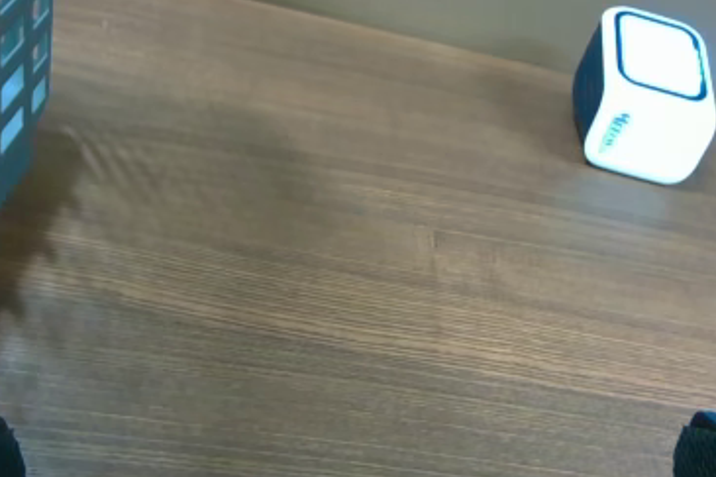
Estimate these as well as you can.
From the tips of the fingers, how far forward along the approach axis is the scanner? 0.383 meters
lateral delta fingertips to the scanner right: 0.209 meters
